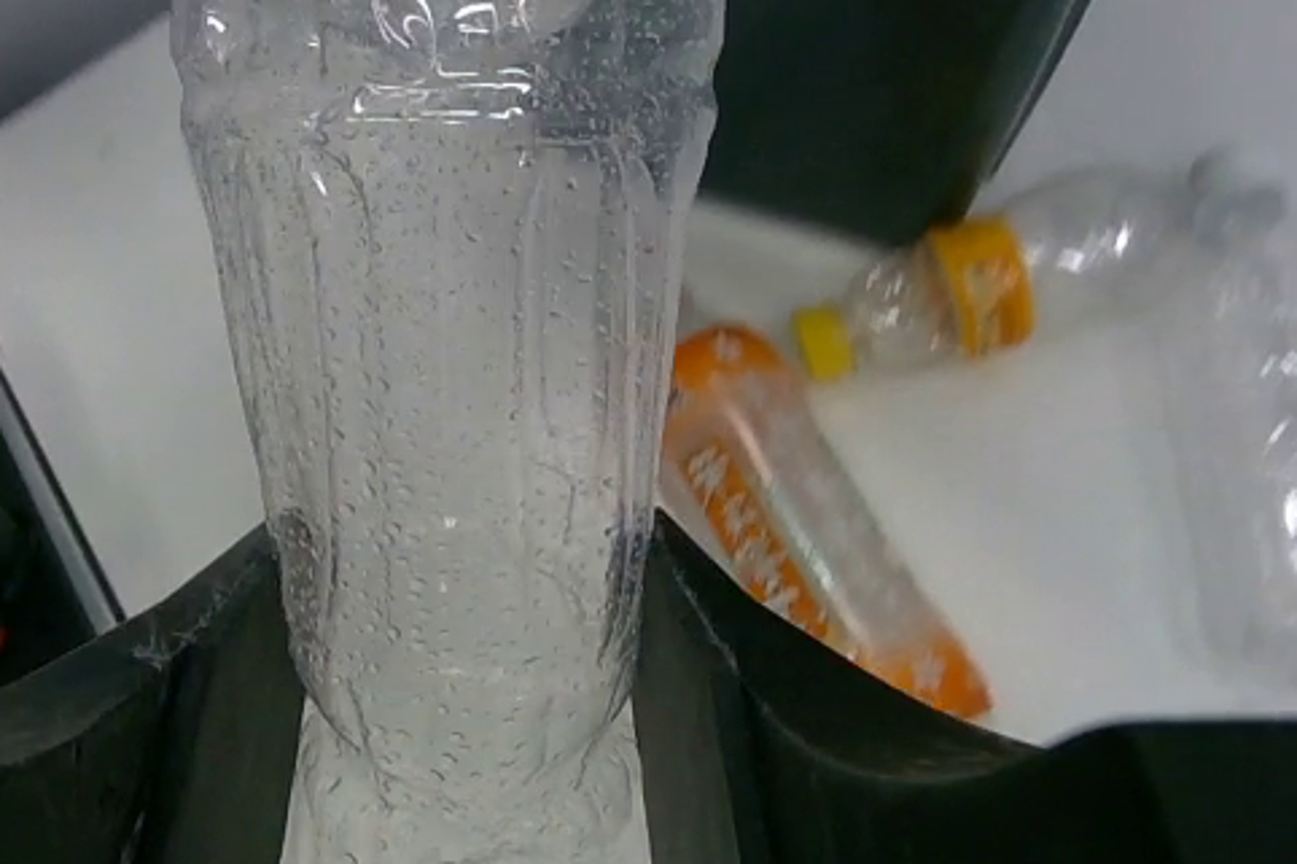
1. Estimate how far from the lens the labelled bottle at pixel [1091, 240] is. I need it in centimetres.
From the viewpoint of this photo, the labelled bottle at pixel [1091, 240] is 42.3 centimetres away.
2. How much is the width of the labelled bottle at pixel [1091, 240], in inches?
A grasp on the labelled bottle at pixel [1091, 240] requires a jaw opening of about 2.2 inches.
